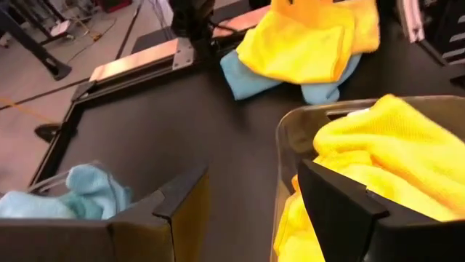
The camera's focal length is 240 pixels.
To center the gripper on the bright yellow microfiber towel seen at 298,48, go left or right?
Answer:
Right, as far as I can tell.
Robot, how far forward along the approach axis is the bright yellow microfiber towel seen at 298,48 from your fingertips? Use centimetres.
Answer:
31.0 centimeters more.
